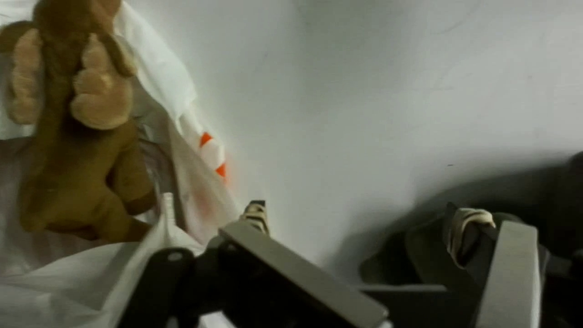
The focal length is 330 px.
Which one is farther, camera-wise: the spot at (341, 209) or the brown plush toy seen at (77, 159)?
the spot at (341, 209)
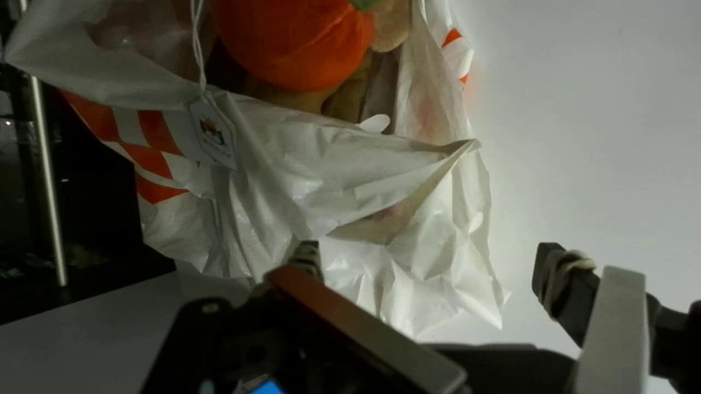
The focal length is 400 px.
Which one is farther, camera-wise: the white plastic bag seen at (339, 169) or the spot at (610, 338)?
the white plastic bag seen at (339, 169)
